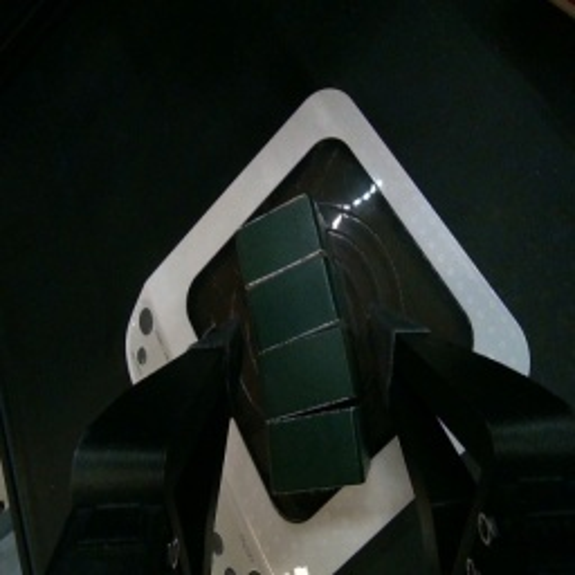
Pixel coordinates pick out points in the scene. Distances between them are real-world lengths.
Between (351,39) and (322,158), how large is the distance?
0.286ft

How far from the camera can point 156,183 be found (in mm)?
272

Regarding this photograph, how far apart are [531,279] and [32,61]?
0.452 meters

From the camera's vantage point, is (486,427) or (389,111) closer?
(486,427)

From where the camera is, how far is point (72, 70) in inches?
12.97

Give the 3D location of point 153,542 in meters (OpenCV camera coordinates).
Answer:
(-0.026, 0.037, 0.067)

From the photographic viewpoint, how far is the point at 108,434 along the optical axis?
0.243 feet

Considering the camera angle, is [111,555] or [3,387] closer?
[111,555]

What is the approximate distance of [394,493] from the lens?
164 mm

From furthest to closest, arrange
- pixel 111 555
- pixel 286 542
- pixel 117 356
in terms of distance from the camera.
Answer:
pixel 117 356, pixel 286 542, pixel 111 555

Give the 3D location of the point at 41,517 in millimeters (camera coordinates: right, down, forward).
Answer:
(-178, 125, 251)

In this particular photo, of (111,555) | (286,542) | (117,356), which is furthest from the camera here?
(117,356)

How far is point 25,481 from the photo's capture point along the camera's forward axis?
0.264 metres

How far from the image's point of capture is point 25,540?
25.8 centimetres

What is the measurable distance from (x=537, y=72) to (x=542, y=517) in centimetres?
20.7

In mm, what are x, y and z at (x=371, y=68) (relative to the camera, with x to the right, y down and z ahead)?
(55, -109, 234)

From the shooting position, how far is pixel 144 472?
0.230ft

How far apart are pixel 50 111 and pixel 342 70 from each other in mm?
276

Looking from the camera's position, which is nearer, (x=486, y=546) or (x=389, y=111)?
(x=486, y=546)

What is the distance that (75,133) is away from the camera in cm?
31.1

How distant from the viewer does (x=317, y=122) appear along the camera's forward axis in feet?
0.667

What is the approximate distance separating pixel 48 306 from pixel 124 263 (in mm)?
75
